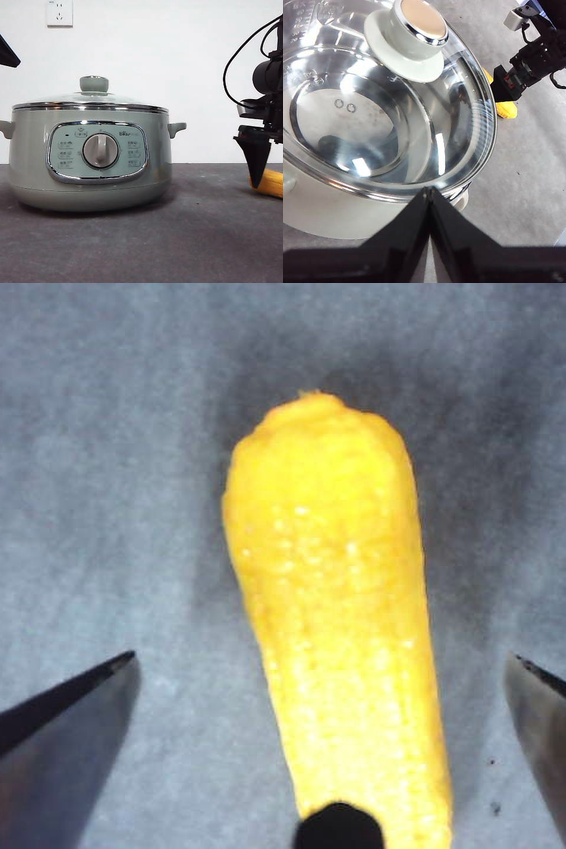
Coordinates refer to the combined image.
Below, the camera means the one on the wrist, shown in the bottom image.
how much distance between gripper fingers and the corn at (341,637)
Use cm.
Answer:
About 2.7 cm straight-line.
